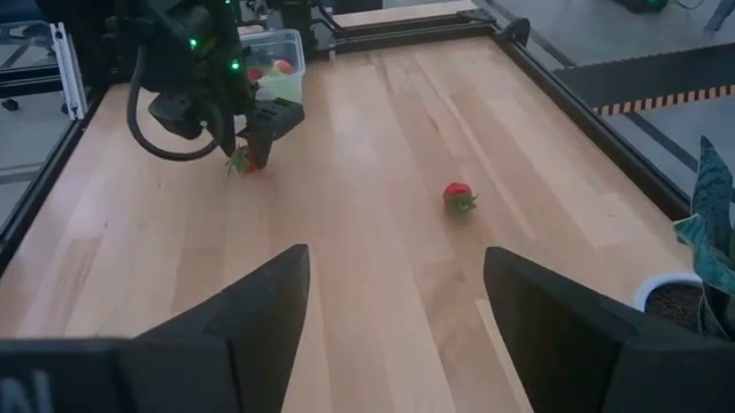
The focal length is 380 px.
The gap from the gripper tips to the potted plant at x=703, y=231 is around 4.9 in.
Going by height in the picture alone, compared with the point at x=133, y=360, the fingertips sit higher.
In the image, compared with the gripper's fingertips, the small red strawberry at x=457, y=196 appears higher.
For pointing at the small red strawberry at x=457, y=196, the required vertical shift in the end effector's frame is down.
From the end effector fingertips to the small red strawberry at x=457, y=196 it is 12.5 in.
